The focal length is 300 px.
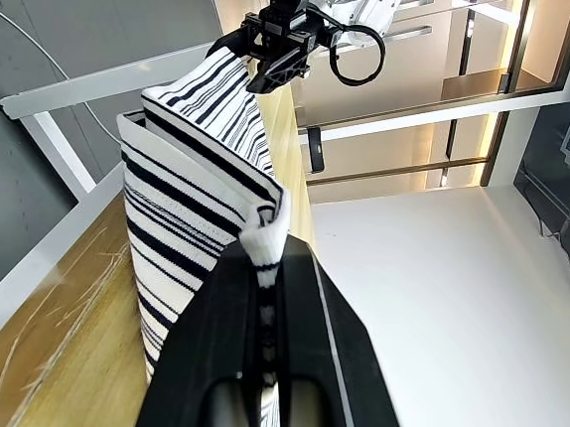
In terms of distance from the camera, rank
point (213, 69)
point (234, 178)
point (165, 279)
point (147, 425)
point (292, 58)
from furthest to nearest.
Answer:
1. point (292, 58)
2. point (213, 69)
3. point (165, 279)
4. point (234, 178)
5. point (147, 425)

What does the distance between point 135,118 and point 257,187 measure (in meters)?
0.07

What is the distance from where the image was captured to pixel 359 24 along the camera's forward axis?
1.209 feet

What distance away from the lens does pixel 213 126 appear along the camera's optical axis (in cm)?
20.5

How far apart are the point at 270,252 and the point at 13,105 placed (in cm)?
103.6

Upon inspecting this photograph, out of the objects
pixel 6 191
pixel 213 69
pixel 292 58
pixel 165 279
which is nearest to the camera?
pixel 165 279

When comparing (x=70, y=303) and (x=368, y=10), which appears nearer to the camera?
(x=70, y=303)

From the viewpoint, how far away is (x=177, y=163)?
121mm

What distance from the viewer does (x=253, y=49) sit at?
32.6 centimetres

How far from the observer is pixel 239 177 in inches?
4.30

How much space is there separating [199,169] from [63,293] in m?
0.08

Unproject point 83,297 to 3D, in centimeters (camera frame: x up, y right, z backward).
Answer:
(-3.5, -8.3, -12.0)

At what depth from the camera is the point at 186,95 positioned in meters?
0.18

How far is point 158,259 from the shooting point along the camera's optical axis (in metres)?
0.14

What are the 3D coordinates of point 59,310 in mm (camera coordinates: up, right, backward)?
(-39, -91, -117)

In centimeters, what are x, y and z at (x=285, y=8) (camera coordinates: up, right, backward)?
(18.9, 0.0, -28.5)

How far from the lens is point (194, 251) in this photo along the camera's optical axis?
131 mm

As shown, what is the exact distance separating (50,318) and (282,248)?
107 mm

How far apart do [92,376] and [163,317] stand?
34mm

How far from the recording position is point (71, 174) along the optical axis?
919 millimetres

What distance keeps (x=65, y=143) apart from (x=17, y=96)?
0.17 metres

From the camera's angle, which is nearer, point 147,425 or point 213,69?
point 147,425

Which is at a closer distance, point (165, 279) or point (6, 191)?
point (165, 279)
